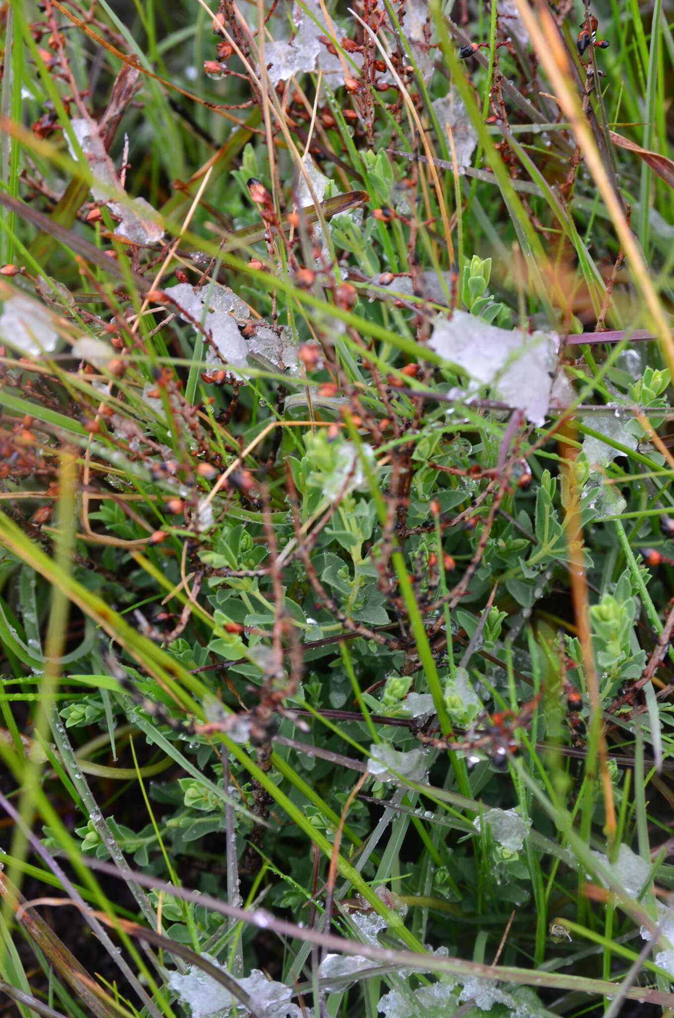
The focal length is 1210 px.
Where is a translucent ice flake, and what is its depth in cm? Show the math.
Location: (505, 362)
Opposite edges: (435, 323), (570, 399)
Size in the image = sqrt((570 - 435)**2 + (399 - 323)**2) = 155 px
Actual size ~ 3.4 cm
Depth = focal length * actual size / size in the image = 1210 * 3.4 / 155 = 26.5 cm
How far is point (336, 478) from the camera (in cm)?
25.5
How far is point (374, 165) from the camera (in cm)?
33.5
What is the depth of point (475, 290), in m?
0.320
